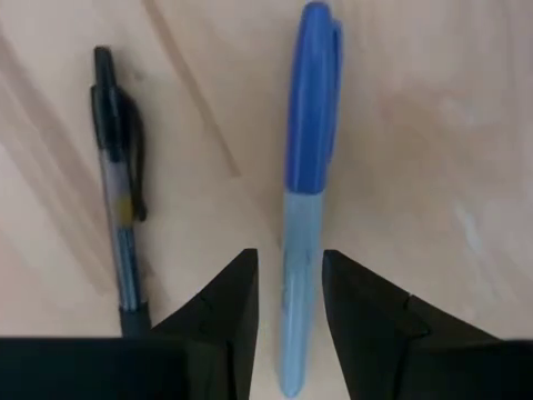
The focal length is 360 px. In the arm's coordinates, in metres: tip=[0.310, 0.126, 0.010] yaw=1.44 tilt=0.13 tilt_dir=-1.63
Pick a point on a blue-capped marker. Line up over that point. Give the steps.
Blue-capped marker: pixel (305, 167)
Going straight down, the gripper lands at: (289, 249)
Error right in the image: about 0.003 m
Error up in the image: about 0.029 m
Image right, in the arm's axes = (cos(yaw), sin(yaw)) = (cos(1.44), sin(1.44)) = (0.130, 0.991)
Image up, in the arm's axes = (-sin(yaw), cos(yaw)) = (-0.991, 0.130)
Move = error right * image right + error up * image up = 0.003 * (0.130, 0.991) + 0.029 * (-0.991, 0.130) = (-0.028, 0.007) m
New position = tip + move = (0.310, 0.126) + (-0.028, 0.007) = (0.282, 0.133) m
Distance to move = sqrt((-0.028)^2 + 0.007^2) = 0.029 m
Lined up before the move (within 0.02 m)? 0.029 >= 0.02, so no
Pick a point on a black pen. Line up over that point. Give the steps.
Black pen: pixel (119, 200)
Going straight down, the gripper lands at: (289, 249)
Error right in the image: about -0.058 m
Error up in the image: about 0.013 m
Image right, in the arm's axes = (cos(yaw), sin(yaw)) = (cos(1.44), sin(1.44)) = (0.130, 0.991)
Image up, in the arm's axes = (-sin(yaw), cos(yaw)) = (-0.991, 0.130)
Move = error right * image right + error up * image up = -0.058 * (0.130, 0.991) + 0.013 * (-0.991, 0.130) = (-0.020, -0.056) m
New position = tip + move = (0.310, 0.126) + (-0.020, -0.056) = (0.290, 0.070) m
Distance to move = sqrt((-0.020)^2 + (-0.056)^2) = 0.059 m
Lined up before the move (within 0.02 m)? 0.059 >= 0.02, so no
